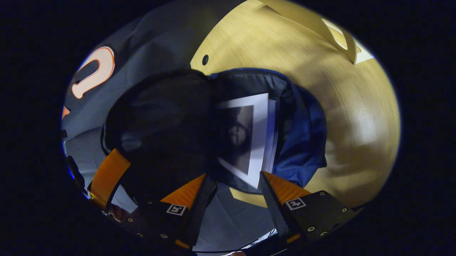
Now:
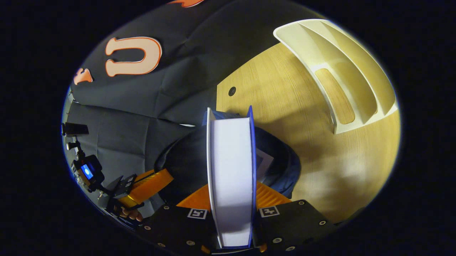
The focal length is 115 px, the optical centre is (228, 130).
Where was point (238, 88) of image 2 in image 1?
[211, 54]
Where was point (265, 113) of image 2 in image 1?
[250, 65]
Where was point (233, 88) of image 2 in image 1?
[206, 56]
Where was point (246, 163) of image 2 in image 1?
moved
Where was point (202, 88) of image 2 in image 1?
[174, 70]
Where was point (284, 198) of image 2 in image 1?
on the gripper
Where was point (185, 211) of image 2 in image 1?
on the gripper
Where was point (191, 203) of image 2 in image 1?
on the gripper
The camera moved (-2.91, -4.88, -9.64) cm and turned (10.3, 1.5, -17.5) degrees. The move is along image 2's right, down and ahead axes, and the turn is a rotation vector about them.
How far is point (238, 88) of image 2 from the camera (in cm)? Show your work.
Match in image 1: (211, 54)
Lens distortion: too large to triangulate
Depth ≈ 49.0 cm
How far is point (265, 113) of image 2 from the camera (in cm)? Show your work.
Match in image 1: (250, 65)
Lens distortion: too large to triangulate
Depth ≈ 36.6 cm
